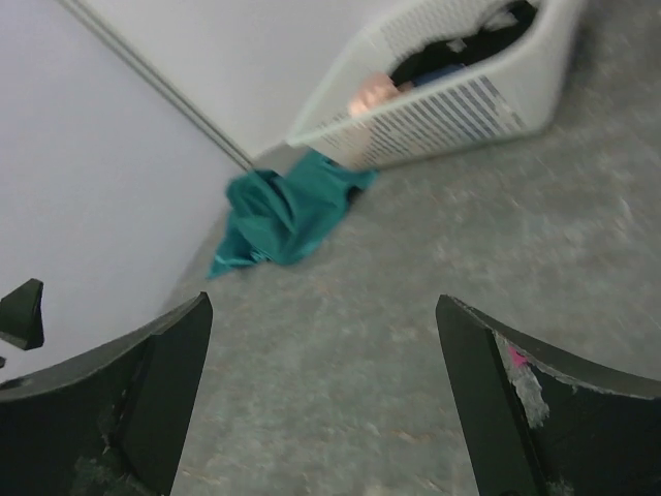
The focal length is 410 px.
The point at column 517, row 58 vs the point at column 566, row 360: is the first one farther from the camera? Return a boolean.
True
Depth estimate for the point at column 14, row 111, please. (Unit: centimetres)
74.6 cm.
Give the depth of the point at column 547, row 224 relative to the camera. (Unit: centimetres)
31.9 cm.
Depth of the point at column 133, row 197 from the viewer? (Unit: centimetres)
87.0 cm.
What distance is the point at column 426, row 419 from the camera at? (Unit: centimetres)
28.9 cm.
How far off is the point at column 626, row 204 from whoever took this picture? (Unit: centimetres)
28.5 cm.
